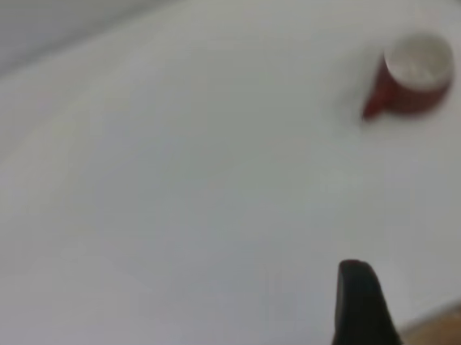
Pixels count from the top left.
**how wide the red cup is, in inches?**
3.6

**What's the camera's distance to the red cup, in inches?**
23.6

